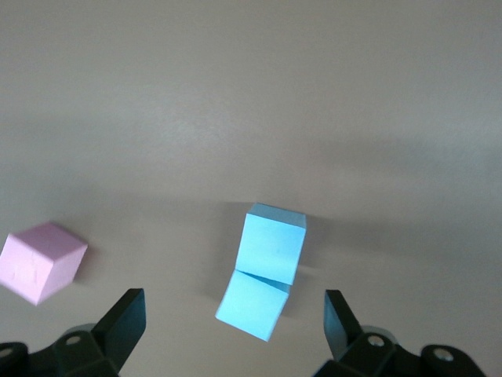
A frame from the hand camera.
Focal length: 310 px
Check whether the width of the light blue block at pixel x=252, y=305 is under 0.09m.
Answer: yes
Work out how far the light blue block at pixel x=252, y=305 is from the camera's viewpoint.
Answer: 31.4cm
